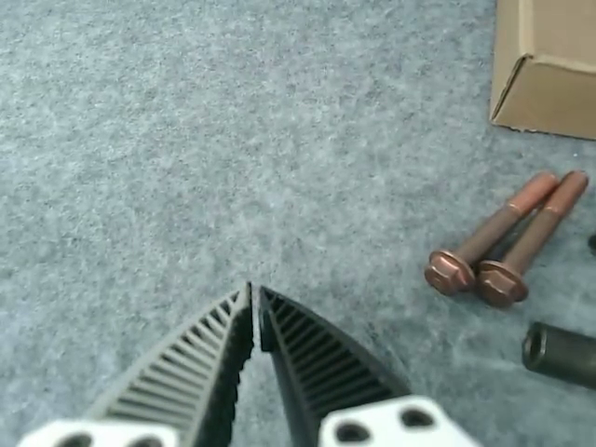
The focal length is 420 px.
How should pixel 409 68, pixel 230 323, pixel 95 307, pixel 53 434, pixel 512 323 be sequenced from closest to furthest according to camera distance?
pixel 53 434 < pixel 230 323 < pixel 512 323 < pixel 95 307 < pixel 409 68

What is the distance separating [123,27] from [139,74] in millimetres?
44

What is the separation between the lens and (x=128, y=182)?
0.21 m

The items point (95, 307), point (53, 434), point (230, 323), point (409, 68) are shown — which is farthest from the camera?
point (409, 68)

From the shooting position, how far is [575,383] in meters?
0.14

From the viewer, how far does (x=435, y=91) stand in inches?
8.33

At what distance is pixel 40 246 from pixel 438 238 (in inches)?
7.13

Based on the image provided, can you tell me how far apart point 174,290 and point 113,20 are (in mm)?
188

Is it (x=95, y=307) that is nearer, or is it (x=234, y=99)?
(x=95, y=307)

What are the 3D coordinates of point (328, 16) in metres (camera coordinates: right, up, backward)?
(0.018, 0.121, -0.244)

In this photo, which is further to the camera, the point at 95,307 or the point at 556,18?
the point at 556,18

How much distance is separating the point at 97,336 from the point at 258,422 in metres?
0.08

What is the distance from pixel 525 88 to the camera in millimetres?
172

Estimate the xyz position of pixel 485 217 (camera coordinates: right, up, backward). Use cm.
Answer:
(8.0, 0.4, -17.9)

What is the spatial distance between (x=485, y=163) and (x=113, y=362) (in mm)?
181

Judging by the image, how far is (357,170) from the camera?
0.20 metres

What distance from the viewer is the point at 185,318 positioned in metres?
0.17

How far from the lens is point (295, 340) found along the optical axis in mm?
100

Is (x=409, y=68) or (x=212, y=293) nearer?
(x=212, y=293)

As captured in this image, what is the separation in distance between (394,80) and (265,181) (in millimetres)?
87

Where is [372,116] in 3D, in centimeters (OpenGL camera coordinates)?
(3.8, 5.4, -20.9)

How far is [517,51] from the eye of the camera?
6.58 inches

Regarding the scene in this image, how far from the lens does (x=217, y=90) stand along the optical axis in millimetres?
228
